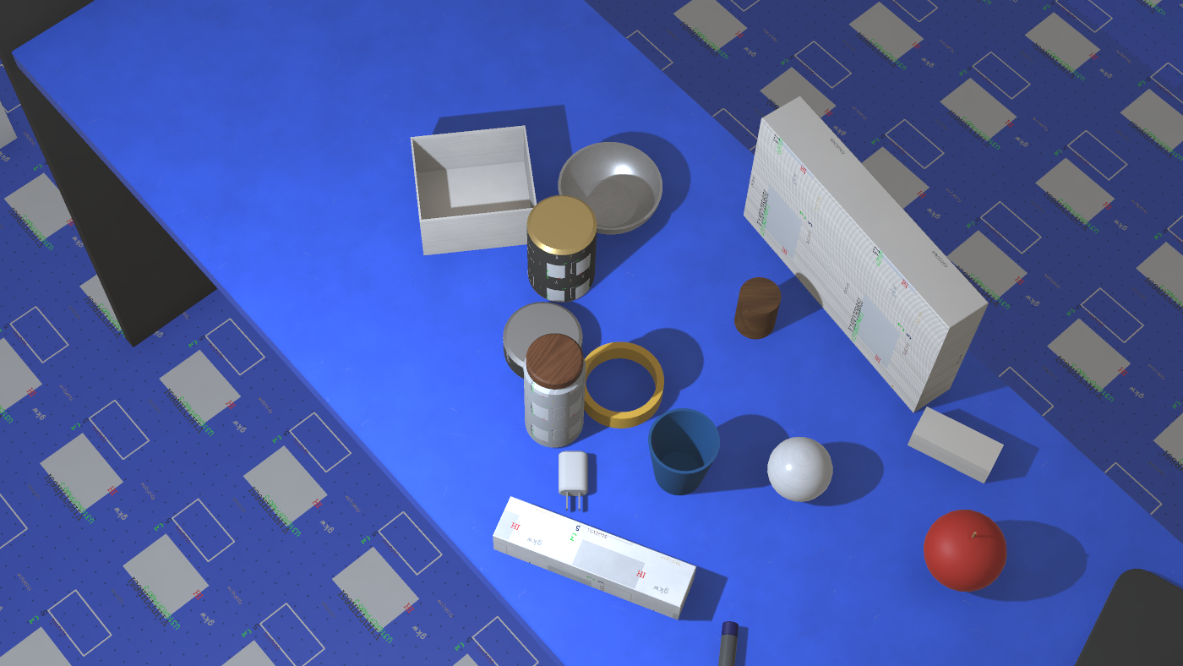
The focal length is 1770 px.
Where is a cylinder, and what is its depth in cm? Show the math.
Position in the image: (757, 308)
Edge pixels: (751, 338), (763, 277)
Size in pixels = sqrt((763 - 751)**2 + (338 - 277)**2) = 62 px
True size ~ 7.0 cm
Depth = focal length * true size / size in pixels = 1770 * 7.0 / 62 = 199.8 cm
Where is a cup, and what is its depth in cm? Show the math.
Position in the image: (682, 450)
Edge pixels: (677, 408), (693, 490)
Size in pixels = sqrt((693 - 677)**2 + (490 - 408)**2) = 84 px
True size ~ 8.5 cm
Depth = focal length * true size / size in pixels = 1770 * 8.5 / 84 = 179.1 cm
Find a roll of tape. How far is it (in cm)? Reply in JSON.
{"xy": [638, 357], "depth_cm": 189.8}
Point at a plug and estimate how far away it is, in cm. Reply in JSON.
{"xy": [572, 474], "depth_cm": 182.3}
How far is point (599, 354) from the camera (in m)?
1.886
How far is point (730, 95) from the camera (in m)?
2.983
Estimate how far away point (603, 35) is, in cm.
211.5
